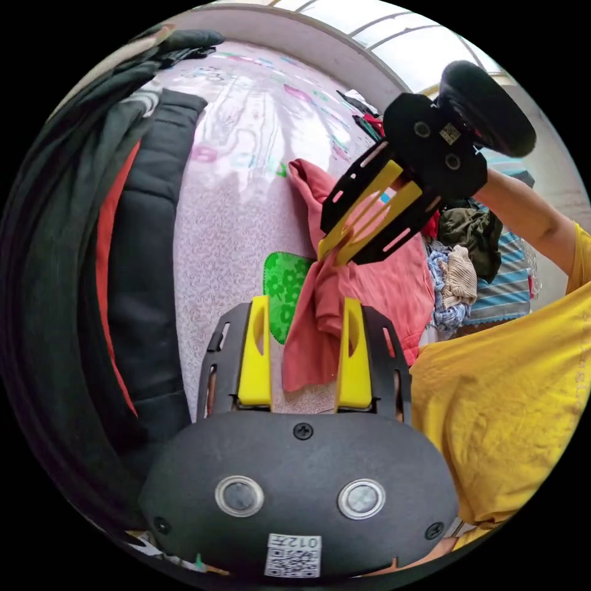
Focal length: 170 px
Of the spot at pixel [175, 399] and the spot at pixel [215, 238], the shallower in depth is the spot at pixel [175, 399].
The segment joining the spot at pixel [183, 168] and the spot at pixel [169, 189] has a length of 50mm.
Looking at the spot at pixel [251, 228] and the spot at pixel [197, 357], the one further back is the spot at pixel [251, 228].
The estimated depth of the spot at pixel [183, 168] from the camera is 159mm.
The picture puts the spot at pixel [169, 189] at a depth of 142mm.
The distance separating the spot at pixel [175, 399] and the spot at pixel [356, 148] is roughly 795mm.
The spot at pixel [356, 148] appears at a camera distance of 455mm.
The Euclidean distance from the spot at pixel [215, 238] to the spot at pixel [251, 228] measures 48mm.
